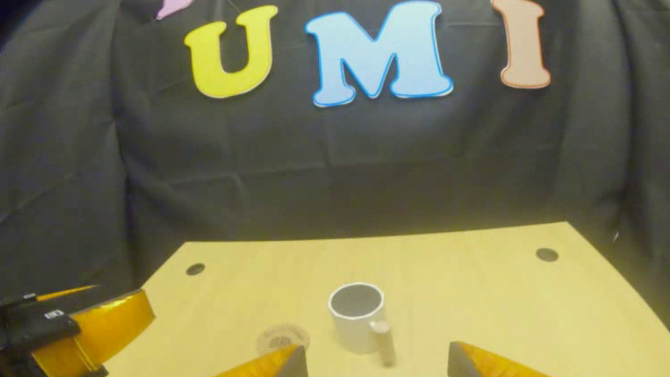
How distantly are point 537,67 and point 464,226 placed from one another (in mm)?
571

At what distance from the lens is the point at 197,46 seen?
0.81 metres

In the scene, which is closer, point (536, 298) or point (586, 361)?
point (586, 361)

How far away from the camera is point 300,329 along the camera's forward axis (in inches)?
16.88

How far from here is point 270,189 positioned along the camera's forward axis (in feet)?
2.94

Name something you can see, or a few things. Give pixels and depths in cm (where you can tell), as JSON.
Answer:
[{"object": "desk", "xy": [487, 293], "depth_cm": 44.5}, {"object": "coaster", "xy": [280, 336], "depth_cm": 41.3}, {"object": "white cup", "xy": [357, 316]}]

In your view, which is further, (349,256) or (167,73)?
(167,73)

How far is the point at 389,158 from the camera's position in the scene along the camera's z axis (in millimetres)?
783

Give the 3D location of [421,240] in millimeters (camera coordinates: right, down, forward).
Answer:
(207, 137, 676)

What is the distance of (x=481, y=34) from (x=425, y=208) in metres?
0.58

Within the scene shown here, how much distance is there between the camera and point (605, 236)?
26.13 inches

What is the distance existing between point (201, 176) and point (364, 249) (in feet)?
2.08

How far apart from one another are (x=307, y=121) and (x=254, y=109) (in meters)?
0.17

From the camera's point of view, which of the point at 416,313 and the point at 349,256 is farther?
the point at 349,256

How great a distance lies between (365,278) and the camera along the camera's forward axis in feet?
1.82

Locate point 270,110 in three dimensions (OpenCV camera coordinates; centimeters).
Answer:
(-18.8, -26.2, 82.7)

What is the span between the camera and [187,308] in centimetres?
50.5

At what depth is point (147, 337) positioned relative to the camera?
0.41 meters
